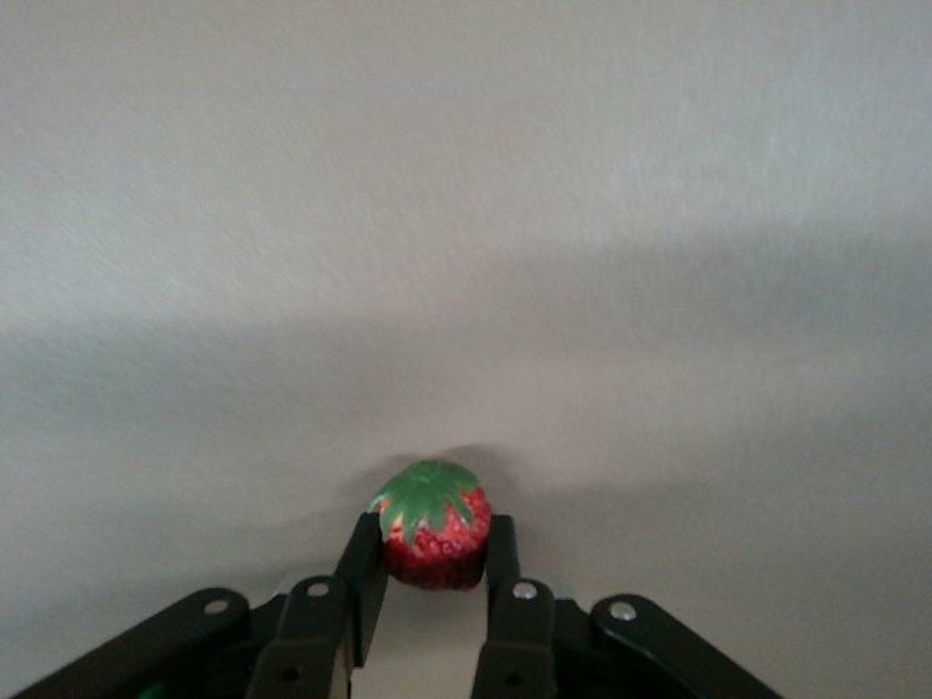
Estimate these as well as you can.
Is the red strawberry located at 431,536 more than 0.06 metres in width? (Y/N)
N
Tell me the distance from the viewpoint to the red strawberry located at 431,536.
139 millimetres
